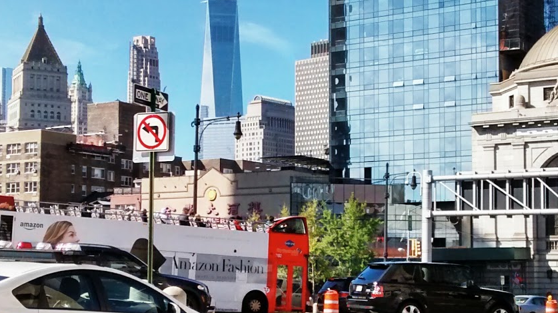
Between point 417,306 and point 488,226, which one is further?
point 488,226

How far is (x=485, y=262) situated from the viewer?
2807 inches

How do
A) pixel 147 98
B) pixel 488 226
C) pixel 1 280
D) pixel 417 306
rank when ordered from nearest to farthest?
pixel 1 280, pixel 147 98, pixel 417 306, pixel 488 226

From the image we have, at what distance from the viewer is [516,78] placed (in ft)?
243

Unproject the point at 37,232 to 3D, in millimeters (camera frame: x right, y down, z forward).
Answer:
(-6936, 2185, 26525)

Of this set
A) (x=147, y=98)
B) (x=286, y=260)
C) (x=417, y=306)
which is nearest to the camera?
(x=147, y=98)

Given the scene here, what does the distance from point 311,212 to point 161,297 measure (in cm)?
6954

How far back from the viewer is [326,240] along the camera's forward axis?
2872 inches

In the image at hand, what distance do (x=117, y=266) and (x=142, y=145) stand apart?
8.83m

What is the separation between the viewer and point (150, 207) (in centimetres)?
1454

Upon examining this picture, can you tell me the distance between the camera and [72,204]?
90.3 ft

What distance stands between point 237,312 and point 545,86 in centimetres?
4557

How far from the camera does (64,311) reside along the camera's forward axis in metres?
8.92

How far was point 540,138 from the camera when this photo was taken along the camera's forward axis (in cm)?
7014

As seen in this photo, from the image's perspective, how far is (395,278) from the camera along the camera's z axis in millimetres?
23444

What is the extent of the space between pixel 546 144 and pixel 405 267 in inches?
1959

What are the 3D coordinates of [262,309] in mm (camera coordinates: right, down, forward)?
(-591, 5451, 32392)

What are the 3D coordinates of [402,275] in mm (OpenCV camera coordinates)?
(3200, 3087, 23486)

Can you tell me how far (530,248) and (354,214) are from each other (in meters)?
14.2

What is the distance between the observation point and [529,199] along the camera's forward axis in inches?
2663

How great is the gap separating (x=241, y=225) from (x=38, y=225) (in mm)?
8897

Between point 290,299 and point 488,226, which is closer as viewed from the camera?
point 290,299

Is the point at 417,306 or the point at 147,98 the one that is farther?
the point at 417,306
